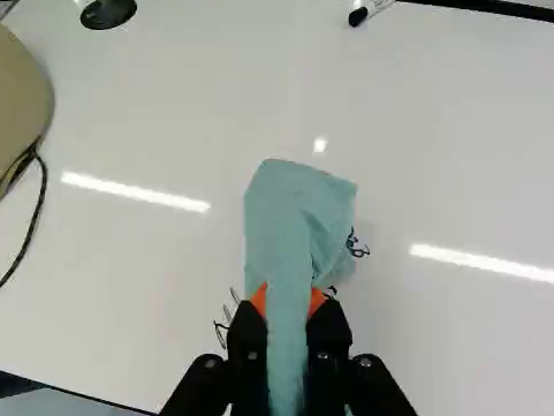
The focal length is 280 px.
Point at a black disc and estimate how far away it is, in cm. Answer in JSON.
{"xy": [107, 13], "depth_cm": 41.8}
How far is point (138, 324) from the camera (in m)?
0.253
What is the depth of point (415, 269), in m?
0.266
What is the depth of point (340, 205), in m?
0.159
